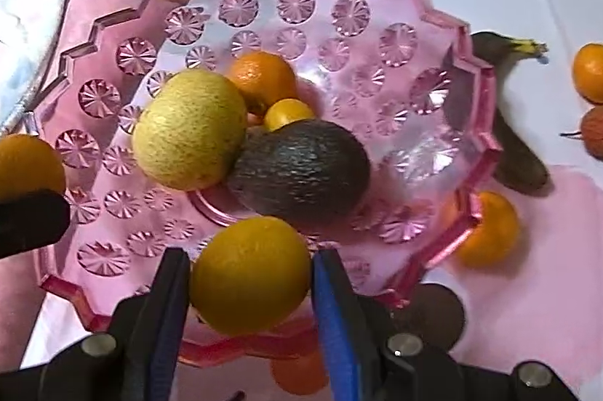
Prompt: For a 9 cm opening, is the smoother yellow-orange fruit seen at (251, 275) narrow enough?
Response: Yep.

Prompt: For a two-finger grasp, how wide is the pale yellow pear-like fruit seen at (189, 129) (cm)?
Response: 5.8 cm.

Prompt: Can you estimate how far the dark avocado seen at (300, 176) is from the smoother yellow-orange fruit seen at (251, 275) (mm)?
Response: 106 mm.

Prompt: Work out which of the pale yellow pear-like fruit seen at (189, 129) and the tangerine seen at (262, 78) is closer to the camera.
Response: The pale yellow pear-like fruit.

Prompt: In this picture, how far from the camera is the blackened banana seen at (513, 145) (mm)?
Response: 234 mm.

